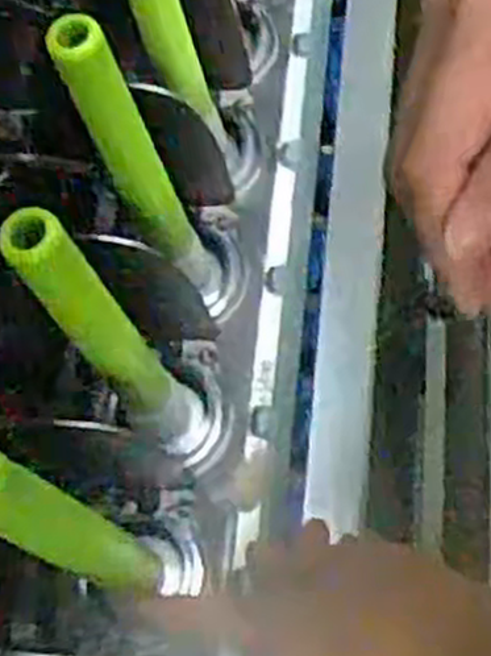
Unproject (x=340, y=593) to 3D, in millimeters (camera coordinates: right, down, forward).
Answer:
(38, 101, 424)

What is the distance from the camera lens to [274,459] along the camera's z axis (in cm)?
49.4

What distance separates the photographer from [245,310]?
1.688 ft

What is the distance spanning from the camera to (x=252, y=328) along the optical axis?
20.21 inches

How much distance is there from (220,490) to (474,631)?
14.4 centimetres

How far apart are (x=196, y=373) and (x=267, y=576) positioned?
0.110m

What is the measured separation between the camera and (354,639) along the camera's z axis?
41.2 cm

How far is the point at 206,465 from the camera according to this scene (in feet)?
1.630

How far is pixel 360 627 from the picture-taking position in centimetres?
41.3

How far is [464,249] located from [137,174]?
199 mm

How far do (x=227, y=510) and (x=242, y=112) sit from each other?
210 millimetres

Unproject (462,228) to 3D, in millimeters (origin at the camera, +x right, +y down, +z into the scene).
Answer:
(52, -24, 247)

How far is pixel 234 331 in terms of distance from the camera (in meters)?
0.512

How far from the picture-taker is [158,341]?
0.513m

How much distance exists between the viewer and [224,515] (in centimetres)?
49.1

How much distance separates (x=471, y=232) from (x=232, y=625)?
22.8 cm

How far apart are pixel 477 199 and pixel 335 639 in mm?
225

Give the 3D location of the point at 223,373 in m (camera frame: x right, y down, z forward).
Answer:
(-0.010, 0.020, 0.507)
